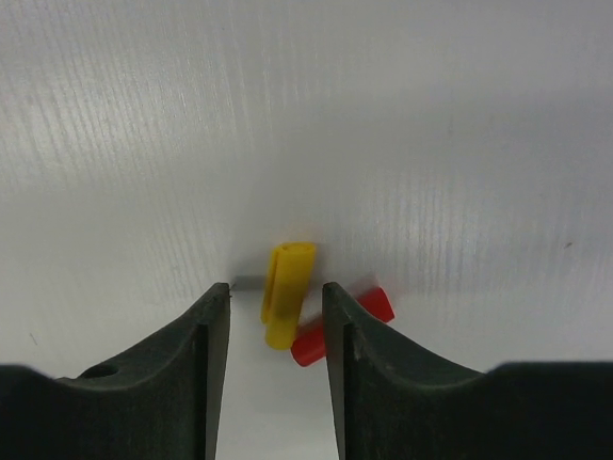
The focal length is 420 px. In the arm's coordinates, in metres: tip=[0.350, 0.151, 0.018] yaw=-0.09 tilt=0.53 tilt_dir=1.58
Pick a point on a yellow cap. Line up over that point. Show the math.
Yellow cap: at (291, 259)
Spot straight below the gripper: (275, 291)
Error right in the picture ≈ 0.005 m
Error up in the picture ≈ 0.013 m
Picture right, in the arm's axes = (cos(yaw), sin(yaw)) = (cos(-0.09), sin(-0.09)) = (0.996, -0.090)
Picture up, in the arm's axes = (-sin(yaw), cos(yaw)) = (0.090, 0.996)
Move = error right × picture right + error up × picture up = 0.005 × (0.996, -0.090) + 0.013 × (0.090, 0.996) = (0.006, 0.012) m
Goal = tip + move = (0.350, 0.151) + (0.006, 0.012) = (0.356, 0.163) m
Length of the move = √(0.006² + 0.012²) = 0.013 m
Lined up before the move (within 0.02 m)? 0.013 < 0.02, so yes
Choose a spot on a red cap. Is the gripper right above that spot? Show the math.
Red cap: at (308, 348)
Spot straight below the gripper: (275, 291)
Error right in the picture ≈ 0.012 m
Error up in the picture ≈ -0.023 m
Picture right, in the arm's axes = (cos(yaw), sin(yaw)) = (cos(-0.09), sin(-0.09)) = (0.996, -0.090)
Picture up, in the arm's axes = (-sin(yaw), cos(yaw)) = (0.090, 0.996)
Move = error right × picture right + error up × picture up = 0.012 × (0.996, -0.090) + (-0.023) × (0.090, 0.996) = (0.010, -0.024) m
Goal = tip + move = (0.350, 0.151) + (0.010, -0.024) = (0.360, 0.127) m
Length of the move = √(0.010² + (-0.024)²) = 0.026 m
Lined up (within 0.02 m)? 0.026 ≥ 0.02, so no
